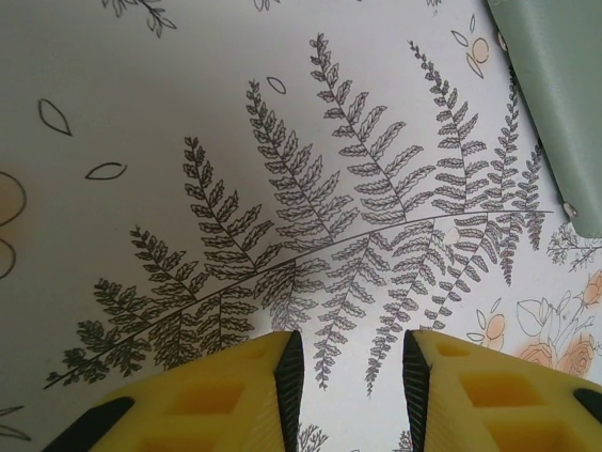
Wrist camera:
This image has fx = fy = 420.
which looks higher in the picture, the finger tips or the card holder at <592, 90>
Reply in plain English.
In the picture, the card holder at <592, 90> appears higher than the finger tips.
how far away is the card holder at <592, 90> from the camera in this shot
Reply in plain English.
The depth at the card holder at <592, 90> is 137 mm.
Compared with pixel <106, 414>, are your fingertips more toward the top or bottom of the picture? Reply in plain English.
The fingertips are nearer the top of the picture than pixel <106, 414>.
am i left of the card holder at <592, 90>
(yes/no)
Yes.
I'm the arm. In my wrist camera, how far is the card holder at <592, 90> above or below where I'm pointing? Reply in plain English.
The vertical component of the card holder at <592, 90>'s offset from the gripper axis, in the wrist image, is 44 mm up.
